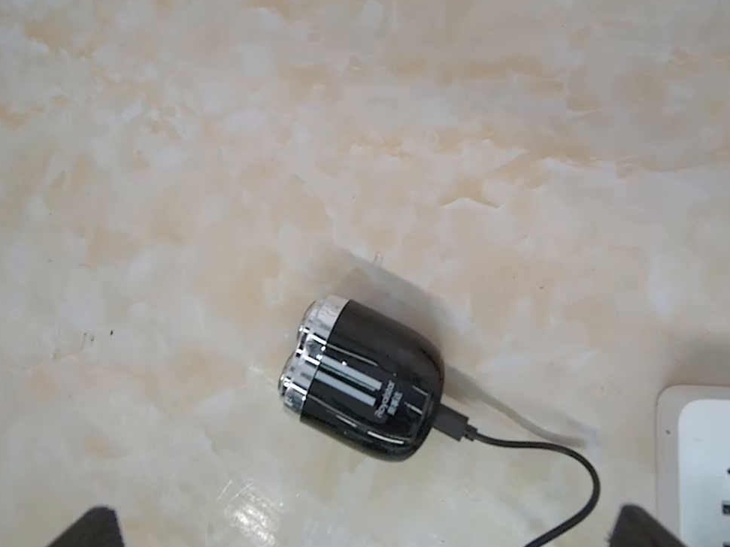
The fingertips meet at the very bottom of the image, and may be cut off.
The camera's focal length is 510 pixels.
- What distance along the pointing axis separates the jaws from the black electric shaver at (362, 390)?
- Around 105mm to go.
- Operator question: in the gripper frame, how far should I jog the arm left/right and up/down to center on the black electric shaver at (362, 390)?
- You'd move 2mm left and 58mm down.
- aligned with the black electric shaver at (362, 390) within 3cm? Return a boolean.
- False
